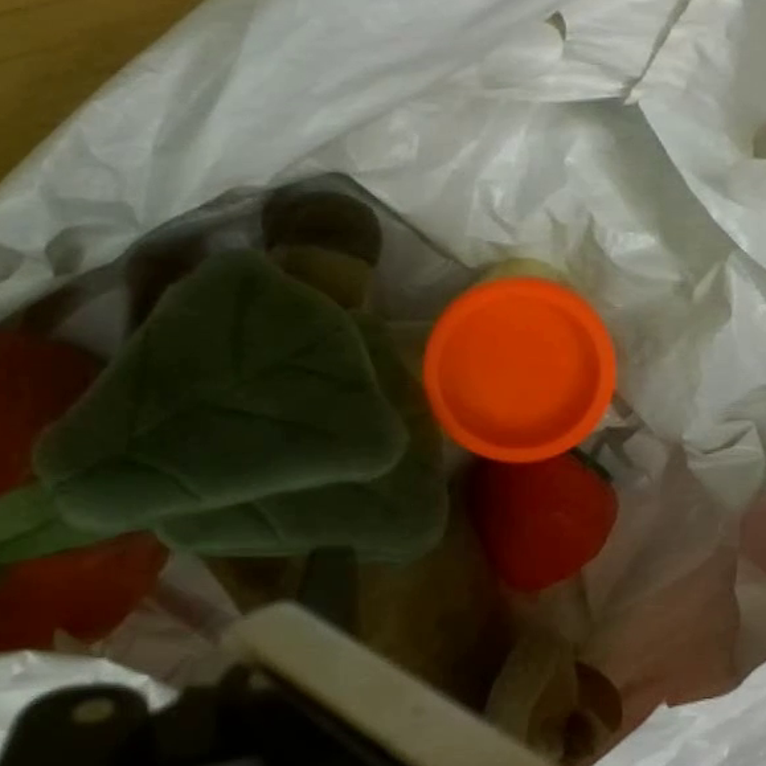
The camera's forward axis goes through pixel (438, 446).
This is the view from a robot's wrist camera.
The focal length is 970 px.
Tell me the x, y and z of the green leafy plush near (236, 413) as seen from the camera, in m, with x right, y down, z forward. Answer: (-0.044, -0.007, 0.213)
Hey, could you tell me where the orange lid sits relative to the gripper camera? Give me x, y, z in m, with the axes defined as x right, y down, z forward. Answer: (0.021, -0.022, 0.259)
